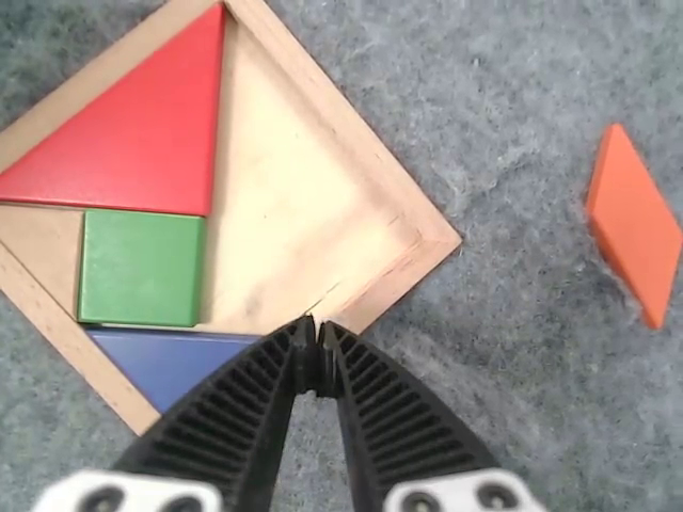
To push the orange parallelogram @ (633, 236) away from the green square @ (142, 266), should I put my hand on the left or right side of the orange parallelogram @ (633, 236), as seen from the camera? Return JSON.
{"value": "left"}
For a person standing where the camera is and facing the same way, which hand, right or left, is farther from the purple triangle @ (181, 363)? Return JSON.
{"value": "right"}
Suppose the frame gets spun around a half turn. Would the red triangle @ (140, 139) then be to the left or right of the orange parallelogram @ (633, 236)? Return JSON.
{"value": "right"}
If the camera rolled a half turn around its lens axis, which side of the image would the green square @ (142, 266) be on, left or right? Return JSON.
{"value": "right"}
